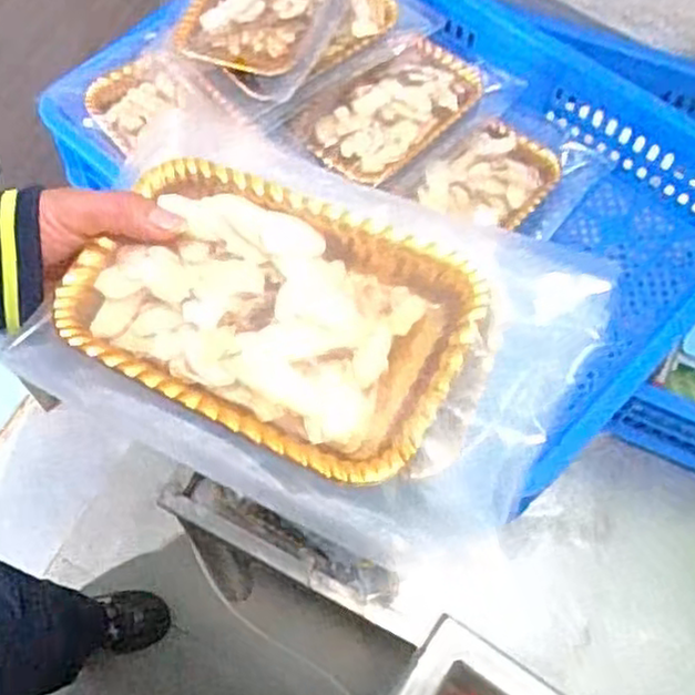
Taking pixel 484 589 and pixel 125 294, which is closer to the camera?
pixel 125 294

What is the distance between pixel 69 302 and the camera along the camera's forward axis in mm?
380

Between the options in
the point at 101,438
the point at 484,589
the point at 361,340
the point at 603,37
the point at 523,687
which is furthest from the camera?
the point at 101,438

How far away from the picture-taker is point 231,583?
3.980 feet

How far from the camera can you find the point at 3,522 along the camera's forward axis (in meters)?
1.28

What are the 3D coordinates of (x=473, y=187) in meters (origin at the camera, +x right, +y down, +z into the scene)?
(0.126, -0.161, 0.844)

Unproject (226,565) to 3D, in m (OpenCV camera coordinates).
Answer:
(-0.189, 0.342, 1.215)

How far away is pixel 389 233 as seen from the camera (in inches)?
15.10

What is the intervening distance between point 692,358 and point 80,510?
3.016 ft

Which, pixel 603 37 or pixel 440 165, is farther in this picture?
pixel 603 37

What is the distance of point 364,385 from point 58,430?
1.11m

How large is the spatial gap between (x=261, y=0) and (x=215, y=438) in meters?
0.56

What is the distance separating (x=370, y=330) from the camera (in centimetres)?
36.3

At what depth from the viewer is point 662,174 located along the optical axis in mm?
819

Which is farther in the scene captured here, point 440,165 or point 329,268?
point 440,165

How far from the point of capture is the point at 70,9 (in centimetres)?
107.5

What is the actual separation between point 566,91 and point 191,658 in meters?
0.93

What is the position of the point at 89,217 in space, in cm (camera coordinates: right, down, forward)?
(-12.6, -6.3, 38.1)

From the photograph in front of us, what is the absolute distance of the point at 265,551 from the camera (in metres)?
0.77

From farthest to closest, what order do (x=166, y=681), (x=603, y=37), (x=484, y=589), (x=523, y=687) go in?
(x=166, y=681) → (x=603, y=37) → (x=484, y=589) → (x=523, y=687)

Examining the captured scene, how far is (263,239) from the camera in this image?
384 millimetres

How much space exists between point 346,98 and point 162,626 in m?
0.83

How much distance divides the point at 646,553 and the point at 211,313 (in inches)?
24.53
